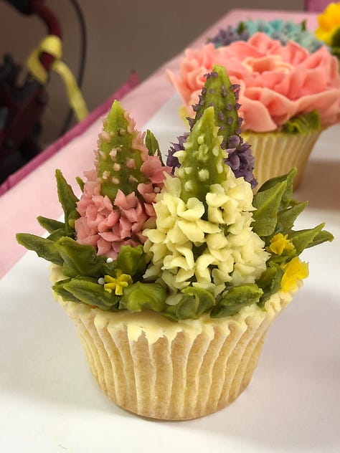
Relative to the camera, the buttercream cupcake @ (175,261) sits at a depth of 26.2 cm.
Relative to the camera, the fluted paper liner @ (173,356) sits at a depth of 27.9 cm.
Relative to the camera, the teal buttercream flower @ (270,30) sits at a depth of 48.9 cm.
Relative to the camera, the green piped stem @ (120,154) sits at a depth of 27.2 cm.
Relative to the camera, the spot at (36,278) sits at a depth of 35.7 cm.
Relative to the camera, the spot at (193,79) sits at a depth of 40.7 cm.
Along the camera's viewing axis, the spot at (26,92) is 56.8 cm out.
The spot at (229,385) has a depth from the camera of 29.8 cm.
